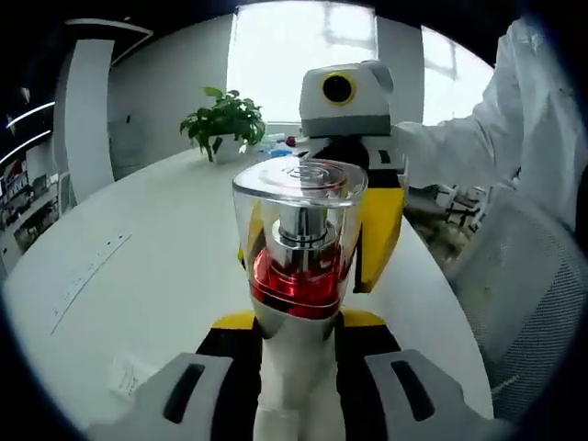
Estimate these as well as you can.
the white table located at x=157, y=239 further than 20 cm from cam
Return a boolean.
True
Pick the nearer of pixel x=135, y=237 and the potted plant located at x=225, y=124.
pixel x=135, y=237
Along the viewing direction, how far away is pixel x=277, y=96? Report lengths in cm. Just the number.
195.6
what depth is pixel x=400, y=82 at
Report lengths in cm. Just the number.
167.5
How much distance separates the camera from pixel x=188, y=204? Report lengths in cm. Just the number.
41.4
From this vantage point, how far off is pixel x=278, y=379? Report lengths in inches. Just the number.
5.0
